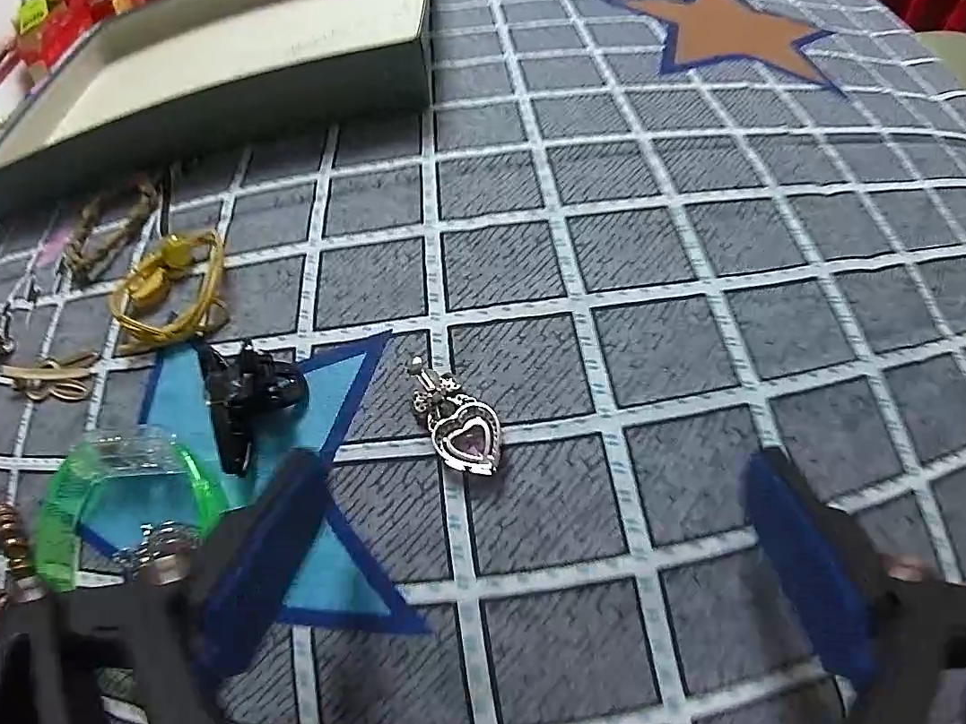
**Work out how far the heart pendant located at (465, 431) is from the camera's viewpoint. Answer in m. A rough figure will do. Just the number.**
0.14

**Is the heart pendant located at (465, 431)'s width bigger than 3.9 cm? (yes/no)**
No

